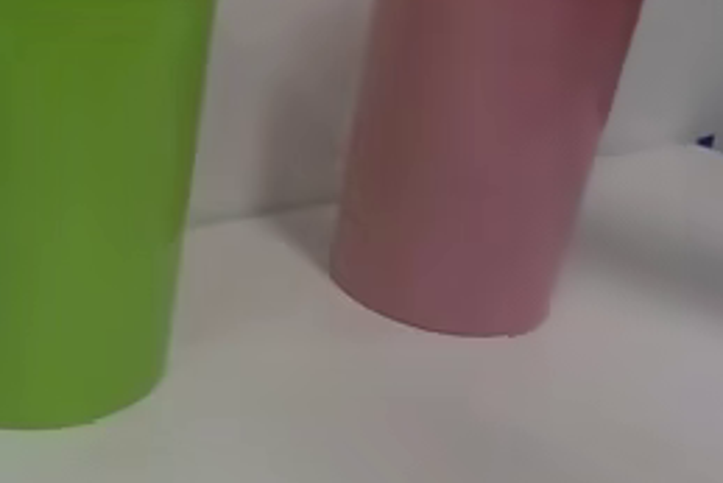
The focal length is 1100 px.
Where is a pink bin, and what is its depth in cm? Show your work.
Location: (481, 135)
Opposite edges: (354, 107), (595, 155)
Size in pixels = √((595 - 354)² + (155 - 107)²) = 246 px
Real size ≈ 13.9 cm
Depth = focal length × real size / size in pixels = 1100 × 13.9 / 246 = 62.2 cm
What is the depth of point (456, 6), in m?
0.56
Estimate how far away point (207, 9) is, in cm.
46.3
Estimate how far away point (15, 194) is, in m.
0.45
